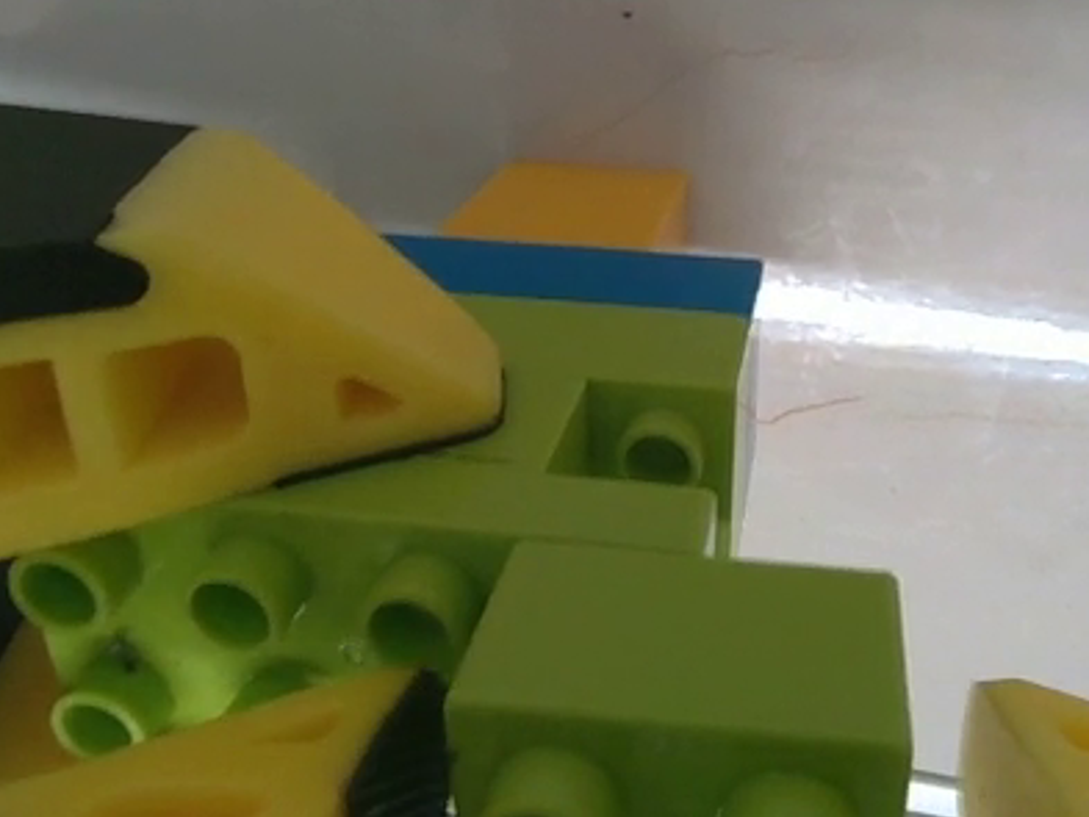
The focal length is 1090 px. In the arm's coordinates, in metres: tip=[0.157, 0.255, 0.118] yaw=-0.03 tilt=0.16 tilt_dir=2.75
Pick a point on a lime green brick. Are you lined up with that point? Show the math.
Lime green brick: pixel (683, 729)
Going straight down, the gripper lands at: (703, 724)
Gap right in the image ~ 0.001 m
Gap up in the image ~ 0.014 m
Image right, in the arm's axes = (cos(yaw), sin(yaw)) = (cos(-0.03), sin(-0.03)) = (1.000, -0.030)
Image up, in the arm's axes = (-sin(yaw), cos(yaw)) = (0.030, 1.000)
Move = gap right * image right + gap up * image up = 0.001 * (1.000, -0.030) + 0.014 * (0.030, 1.000) = (0.001, 0.014) m
Target = tip + move = (0.157, 0.255) + (0.001, 0.014) = (0.158, 0.269) m
Distance to move = sqrt(0.001**2 + 0.014**2) = 0.014 m
Lined up (within 0.02 m)? 0.014 < 0.02, so yes
